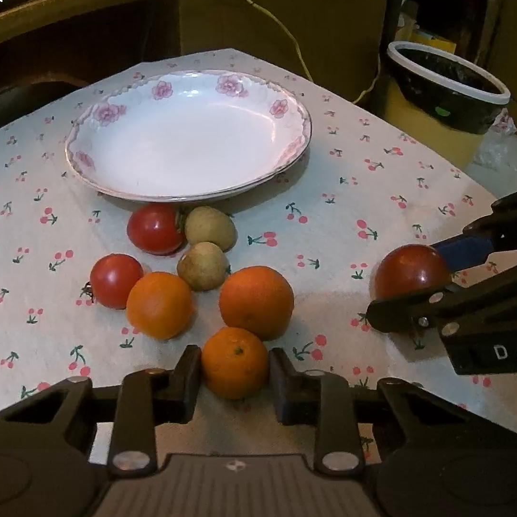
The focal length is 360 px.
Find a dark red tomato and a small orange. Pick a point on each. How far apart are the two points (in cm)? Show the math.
Dark red tomato: pixel (412, 272), depth ≈ 15.8 cm
Small orange: pixel (234, 361), depth ≈ 14.3 cm
Difference across the image ≈ 9.3 cm
Depth difference = 15.8 - 14.3 = 1.5 cm
Total distance = √(difference across the image² + depth difference²) = √(9.3² + 1.5²) = 9.4 cm
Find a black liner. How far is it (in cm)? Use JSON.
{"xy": [445, 92], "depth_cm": 46.1}
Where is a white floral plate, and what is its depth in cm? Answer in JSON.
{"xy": [294, 131], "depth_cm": 24.6}
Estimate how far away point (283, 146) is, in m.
0.25
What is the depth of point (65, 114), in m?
0.32
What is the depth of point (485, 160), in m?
0.74
